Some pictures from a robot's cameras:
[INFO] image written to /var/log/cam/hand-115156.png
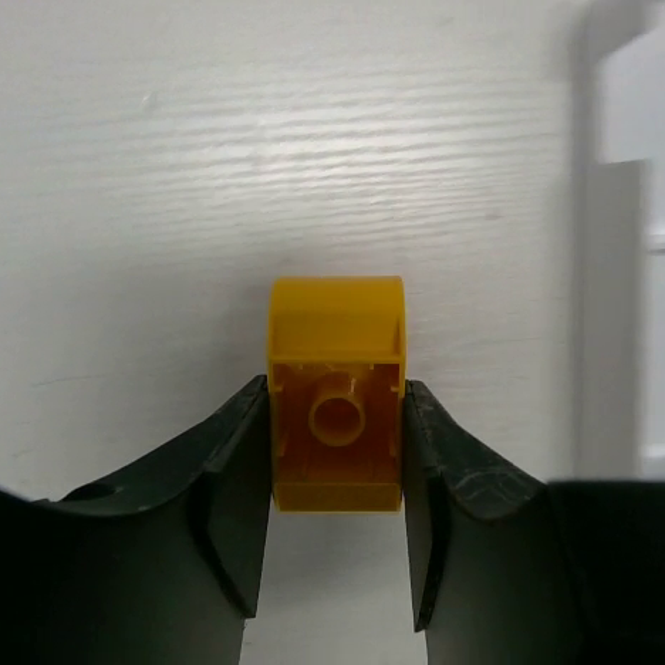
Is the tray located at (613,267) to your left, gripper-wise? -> no
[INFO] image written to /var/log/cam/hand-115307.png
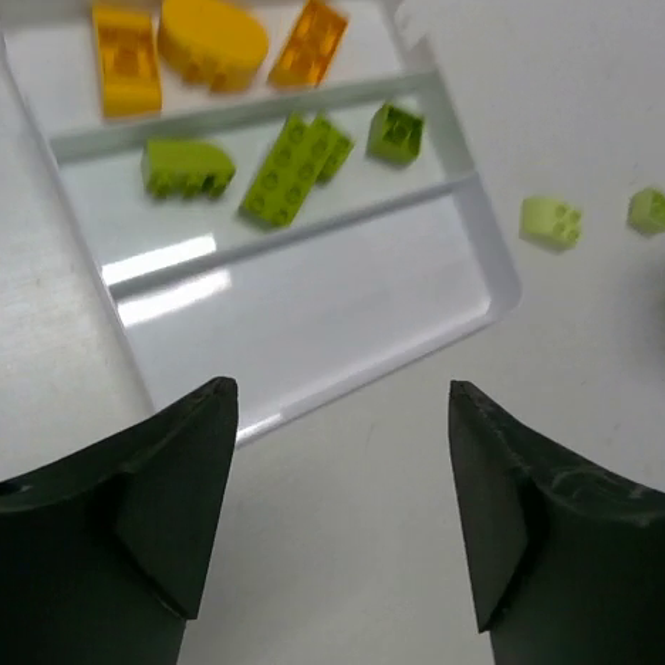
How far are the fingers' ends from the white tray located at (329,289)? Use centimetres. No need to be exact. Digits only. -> 23
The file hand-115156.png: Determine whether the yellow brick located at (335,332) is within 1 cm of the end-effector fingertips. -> no
